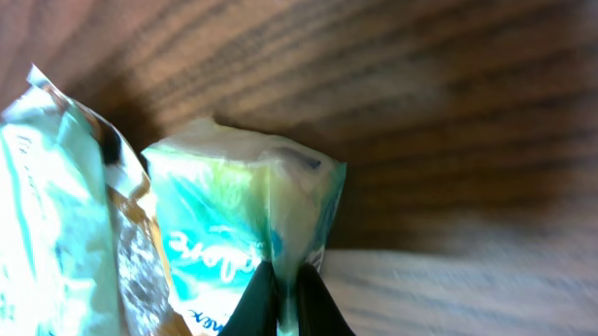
range to the surface at 548,69 (centimeters) = 6.3
depth of the surface at 345,286 (centimeters) = 10.7
camera range to the surface at 241,103 (centimeters) = 10.0
